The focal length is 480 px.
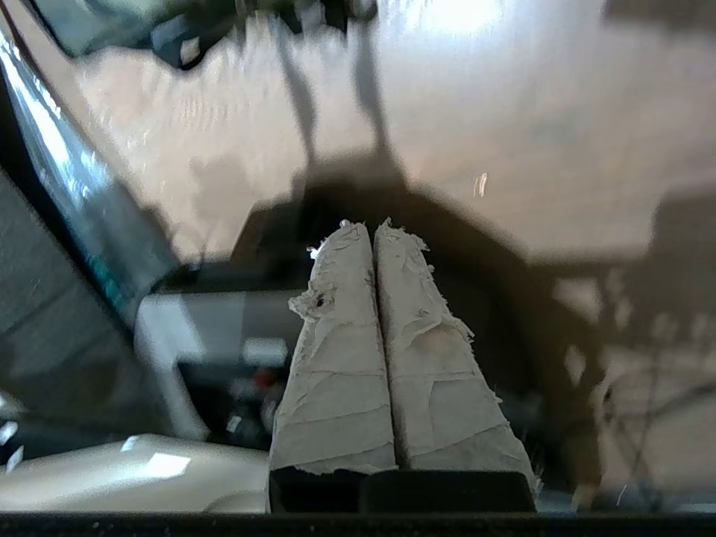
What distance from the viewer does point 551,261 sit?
0.637 metres

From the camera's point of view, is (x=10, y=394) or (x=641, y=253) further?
(x=10, y=394)

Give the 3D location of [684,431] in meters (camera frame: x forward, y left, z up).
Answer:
(0.757, -0.497, -0.249)

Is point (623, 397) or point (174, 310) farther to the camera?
point (623, 397)

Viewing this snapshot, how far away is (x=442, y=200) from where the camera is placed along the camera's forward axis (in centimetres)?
63.2

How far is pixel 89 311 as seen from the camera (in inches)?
32.70

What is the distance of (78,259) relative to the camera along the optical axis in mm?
821

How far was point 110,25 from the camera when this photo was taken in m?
0.438

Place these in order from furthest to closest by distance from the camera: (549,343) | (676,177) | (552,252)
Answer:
1. (549,343)
2. (552,252)
3. (676,177)

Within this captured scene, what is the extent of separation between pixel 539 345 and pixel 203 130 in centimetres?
58.5

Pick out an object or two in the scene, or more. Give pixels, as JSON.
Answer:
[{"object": "bag", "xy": [148, 19]}]

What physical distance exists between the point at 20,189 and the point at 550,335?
86.2 centimetres

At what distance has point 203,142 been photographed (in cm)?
69.2

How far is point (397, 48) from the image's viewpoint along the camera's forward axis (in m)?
0.538

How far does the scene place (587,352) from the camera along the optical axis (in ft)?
2.339

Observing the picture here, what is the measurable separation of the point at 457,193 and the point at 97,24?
1.429 ft

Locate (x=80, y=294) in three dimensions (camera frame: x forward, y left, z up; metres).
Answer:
(0.818, 0.491, -0.047)

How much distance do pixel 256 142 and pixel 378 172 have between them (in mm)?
179
